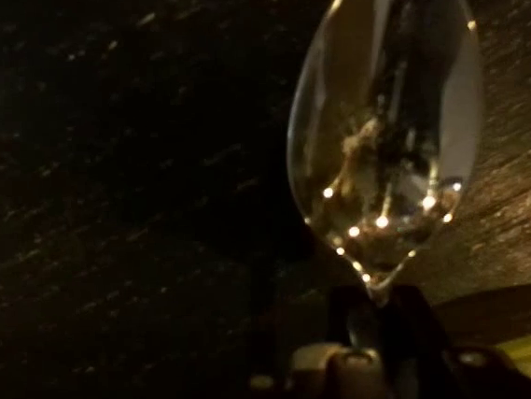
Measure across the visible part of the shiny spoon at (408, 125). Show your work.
Real size ≈ 4.2 cm
Edge pixels: (293, 102), (478, 140)
Apparent size = √((478 - 293)² + (140 - 102)²) = 189 px
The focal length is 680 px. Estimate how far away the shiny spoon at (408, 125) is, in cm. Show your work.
Depth = focal length · real size / apparent size = 680 · 4.2 / 189 = 15.1 cm
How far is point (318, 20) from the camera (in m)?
0.187
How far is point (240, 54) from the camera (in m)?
0.189
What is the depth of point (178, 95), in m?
0.192
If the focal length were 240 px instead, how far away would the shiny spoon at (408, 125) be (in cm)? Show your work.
Depth = focal length · real size / apparent size = 240 · 4.2 / 189 = 5.3 cm
